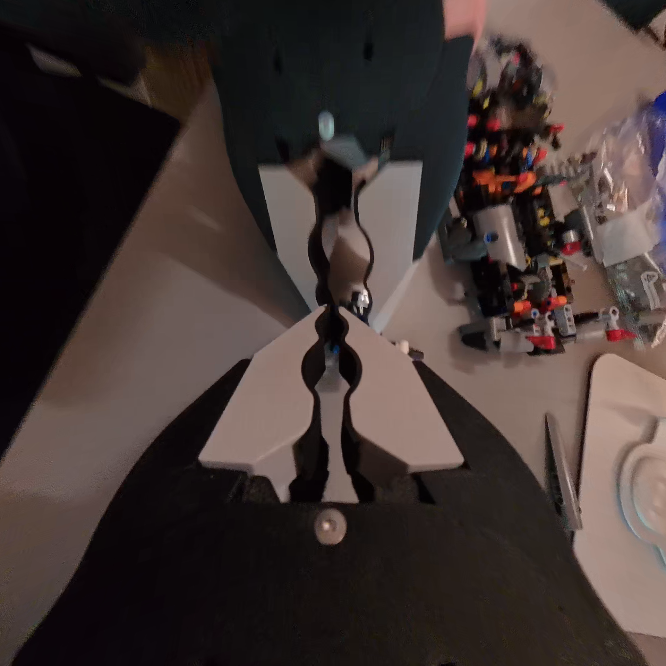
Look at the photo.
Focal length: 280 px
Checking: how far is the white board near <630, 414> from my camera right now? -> Approximately 27.6 centimeters.
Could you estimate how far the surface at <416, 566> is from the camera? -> Approximately 4.5 centimeters.
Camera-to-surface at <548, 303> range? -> Approximately 21.6 centimeters.
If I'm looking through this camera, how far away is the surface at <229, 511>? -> Approximately 5.1 centimeters.
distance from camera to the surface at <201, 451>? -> Approximately 6.6 centimeters.
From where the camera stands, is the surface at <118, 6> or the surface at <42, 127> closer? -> The surface at <42, 127>.
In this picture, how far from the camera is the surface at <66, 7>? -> Approximately 22.4 centimeters.
